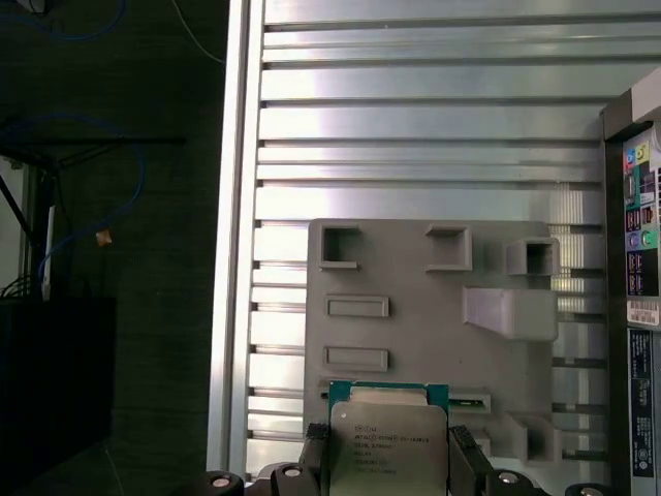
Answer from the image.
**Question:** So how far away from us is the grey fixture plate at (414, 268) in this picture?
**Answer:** 0.369 m

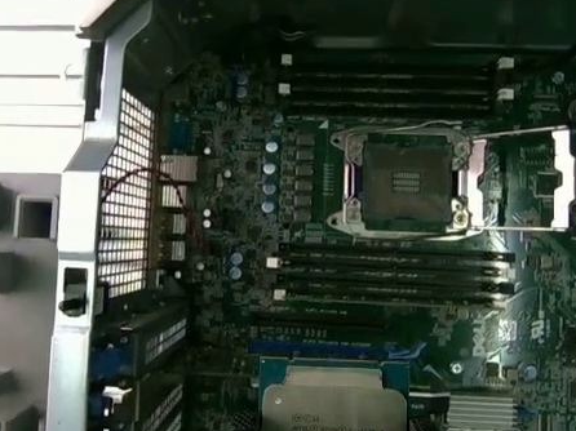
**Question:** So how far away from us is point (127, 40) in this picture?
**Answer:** 0.225 m

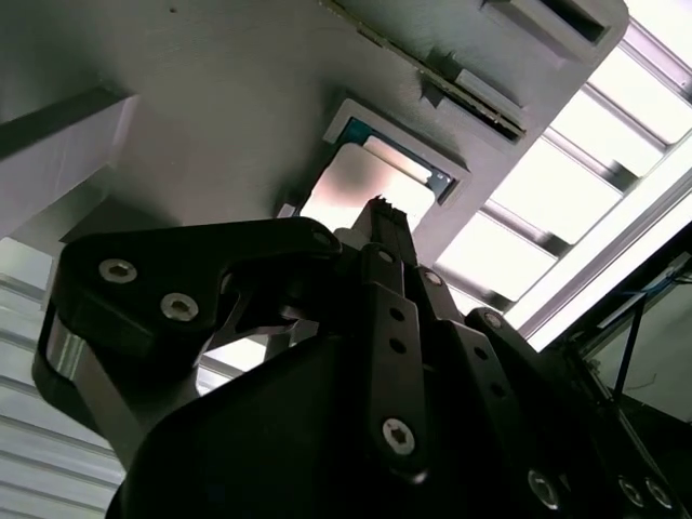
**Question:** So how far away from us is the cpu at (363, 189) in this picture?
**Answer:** 0.165 m

